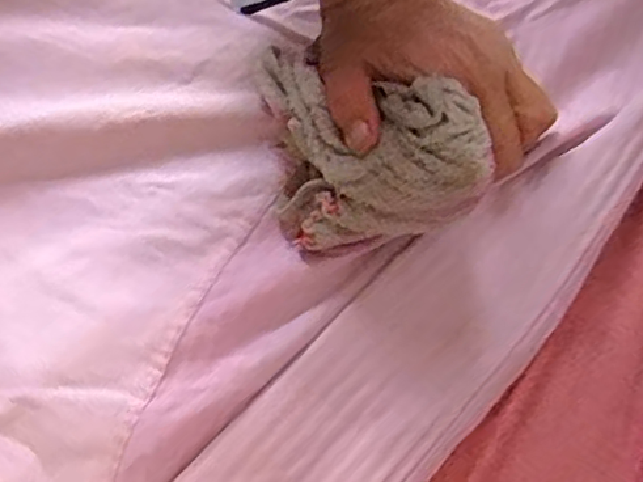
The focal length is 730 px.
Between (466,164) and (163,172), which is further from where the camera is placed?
(163,172)

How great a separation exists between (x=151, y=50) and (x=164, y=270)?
0.131 m

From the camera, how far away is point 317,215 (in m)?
0.343

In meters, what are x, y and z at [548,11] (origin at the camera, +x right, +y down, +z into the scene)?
(0.122, -0.124, 0.399)

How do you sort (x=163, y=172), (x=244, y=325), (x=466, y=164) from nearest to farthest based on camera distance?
1. (x=466, y=164)
2. (x=244, y=325)
3. (x=163, y=172)

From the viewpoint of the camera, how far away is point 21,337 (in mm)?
344

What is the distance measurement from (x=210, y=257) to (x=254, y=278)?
26 millimetres

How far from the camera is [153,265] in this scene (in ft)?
1.146

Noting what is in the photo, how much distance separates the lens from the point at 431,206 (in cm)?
31.0

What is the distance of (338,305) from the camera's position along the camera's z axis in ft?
1.128

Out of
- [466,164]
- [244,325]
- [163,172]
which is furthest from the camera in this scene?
[163,172]

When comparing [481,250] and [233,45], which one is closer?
[481,250]

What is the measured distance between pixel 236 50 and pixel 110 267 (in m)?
0.137

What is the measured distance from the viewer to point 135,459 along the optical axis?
1.028ft

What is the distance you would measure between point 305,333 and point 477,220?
0.106m

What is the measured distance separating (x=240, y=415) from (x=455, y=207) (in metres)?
0.130

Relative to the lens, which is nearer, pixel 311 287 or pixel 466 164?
pixel 466 164

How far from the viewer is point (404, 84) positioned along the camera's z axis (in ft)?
1.073

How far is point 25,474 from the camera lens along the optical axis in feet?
1.030

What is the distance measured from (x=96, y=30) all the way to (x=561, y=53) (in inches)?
9.95

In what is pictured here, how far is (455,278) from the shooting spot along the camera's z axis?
0.357 m

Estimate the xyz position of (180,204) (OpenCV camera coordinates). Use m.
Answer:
(-0.070, -0.018, 0.363)

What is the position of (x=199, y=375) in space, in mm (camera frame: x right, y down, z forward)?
(-54, 60, 325)
